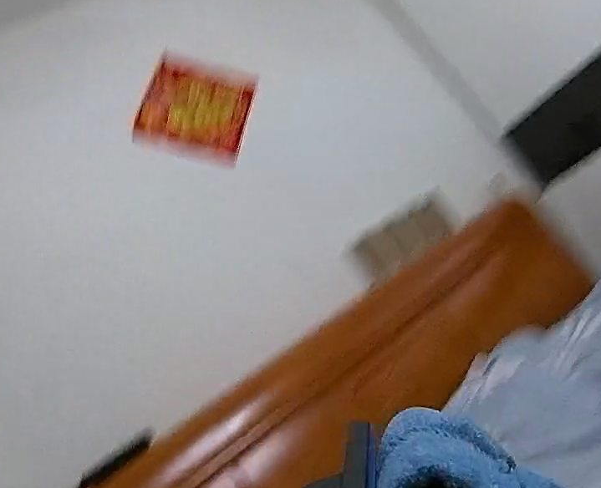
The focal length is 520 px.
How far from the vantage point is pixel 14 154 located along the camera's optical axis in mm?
1249

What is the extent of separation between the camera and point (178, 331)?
1210 millimetres

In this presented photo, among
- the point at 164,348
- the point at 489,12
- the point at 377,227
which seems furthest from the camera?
the point at 489,12

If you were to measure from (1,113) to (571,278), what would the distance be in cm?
183.7

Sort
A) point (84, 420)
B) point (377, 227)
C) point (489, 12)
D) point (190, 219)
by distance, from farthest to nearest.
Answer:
point (489, 12) > point (377, 227) > point (190, 219) > point (84, 420)

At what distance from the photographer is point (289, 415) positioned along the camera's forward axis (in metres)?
1.061

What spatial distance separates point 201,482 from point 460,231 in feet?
3.494

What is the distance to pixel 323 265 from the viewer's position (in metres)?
1.429

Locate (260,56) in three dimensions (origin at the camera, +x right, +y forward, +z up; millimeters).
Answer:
(-155, 1719, 658)

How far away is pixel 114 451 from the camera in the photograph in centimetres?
98.1

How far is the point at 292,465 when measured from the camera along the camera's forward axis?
3.262ft

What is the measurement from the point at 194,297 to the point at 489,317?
787mm

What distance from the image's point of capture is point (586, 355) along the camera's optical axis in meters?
0.961

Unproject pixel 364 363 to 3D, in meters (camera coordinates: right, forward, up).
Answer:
(0.146, 1.171, -0.278)

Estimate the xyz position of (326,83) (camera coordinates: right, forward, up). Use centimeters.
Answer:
(7.9, 176.5, 57.0)

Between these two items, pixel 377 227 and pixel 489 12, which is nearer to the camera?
pixel 377 227

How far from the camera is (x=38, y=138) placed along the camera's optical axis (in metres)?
1.296

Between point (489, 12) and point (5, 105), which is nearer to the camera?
point (5, 105)

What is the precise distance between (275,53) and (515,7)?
89.5 cm

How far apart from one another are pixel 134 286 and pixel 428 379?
756 millimetres

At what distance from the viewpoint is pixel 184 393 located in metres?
1.145

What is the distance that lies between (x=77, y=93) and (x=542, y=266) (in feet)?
5.042

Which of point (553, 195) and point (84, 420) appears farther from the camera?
point (553, 195)
